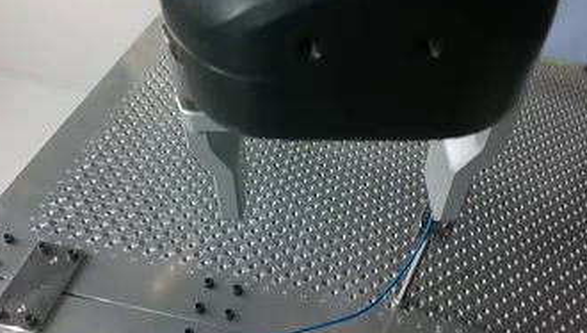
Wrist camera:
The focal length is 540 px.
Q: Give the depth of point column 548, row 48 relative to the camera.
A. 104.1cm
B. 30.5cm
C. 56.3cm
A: A
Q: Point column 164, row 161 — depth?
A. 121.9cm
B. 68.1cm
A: B
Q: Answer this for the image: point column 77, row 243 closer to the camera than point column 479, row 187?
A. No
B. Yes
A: B
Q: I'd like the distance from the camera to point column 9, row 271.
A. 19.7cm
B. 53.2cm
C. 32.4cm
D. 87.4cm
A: B
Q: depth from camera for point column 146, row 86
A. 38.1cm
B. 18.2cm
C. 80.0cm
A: C
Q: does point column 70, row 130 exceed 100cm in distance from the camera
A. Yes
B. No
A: B
